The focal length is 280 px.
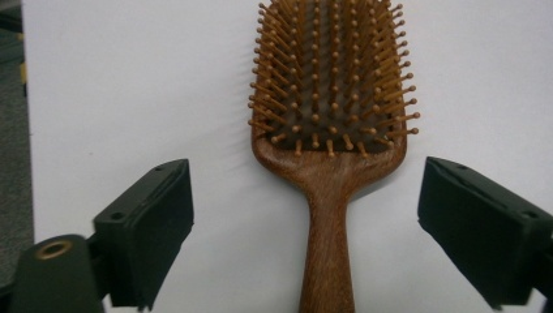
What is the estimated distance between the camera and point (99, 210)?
0.156 meters

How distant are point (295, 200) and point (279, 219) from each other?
0.53 inches

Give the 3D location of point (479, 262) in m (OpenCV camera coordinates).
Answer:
(0.052, 0.027, 0.072)

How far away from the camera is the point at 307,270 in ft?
0.415

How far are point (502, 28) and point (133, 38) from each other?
0.256m

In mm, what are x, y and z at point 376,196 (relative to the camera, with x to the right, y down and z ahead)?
(53, 21, 150)

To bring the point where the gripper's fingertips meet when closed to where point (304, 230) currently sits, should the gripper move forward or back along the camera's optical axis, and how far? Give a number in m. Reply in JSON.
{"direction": "forward", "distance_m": 0.033}

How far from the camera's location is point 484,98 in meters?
0.169

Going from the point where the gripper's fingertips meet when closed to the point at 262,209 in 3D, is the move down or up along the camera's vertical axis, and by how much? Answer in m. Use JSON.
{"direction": "down", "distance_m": 0.021}

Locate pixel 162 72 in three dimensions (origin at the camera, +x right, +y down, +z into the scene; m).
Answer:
(-0.077, -0.057, 0.190)

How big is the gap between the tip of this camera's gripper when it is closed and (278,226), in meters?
0.045

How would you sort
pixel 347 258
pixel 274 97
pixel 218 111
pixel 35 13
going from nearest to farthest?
pixel 347 258 < pixel 274 97 < pixel 218 111 < pixel 35 13

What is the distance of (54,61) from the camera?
19.9 cm

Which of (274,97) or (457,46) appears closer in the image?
(274,97)

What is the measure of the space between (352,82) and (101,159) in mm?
150

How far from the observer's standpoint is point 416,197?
5.87 inches

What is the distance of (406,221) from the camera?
0.145m

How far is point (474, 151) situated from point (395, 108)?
57 millimetres

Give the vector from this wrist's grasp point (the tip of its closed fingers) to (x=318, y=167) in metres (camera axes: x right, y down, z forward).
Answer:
(0.012, -0.002, 0.029)

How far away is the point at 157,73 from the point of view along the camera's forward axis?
0.190 metres

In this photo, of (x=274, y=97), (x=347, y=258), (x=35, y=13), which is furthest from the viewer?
(x=35, y=13)

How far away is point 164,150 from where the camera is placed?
6.60 inches

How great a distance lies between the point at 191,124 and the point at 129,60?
72 mm

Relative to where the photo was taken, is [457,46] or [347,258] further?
[457,46]

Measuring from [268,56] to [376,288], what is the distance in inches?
5.03

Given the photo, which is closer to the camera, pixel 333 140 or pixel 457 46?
pixel 333 140

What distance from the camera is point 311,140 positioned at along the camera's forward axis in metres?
0.144
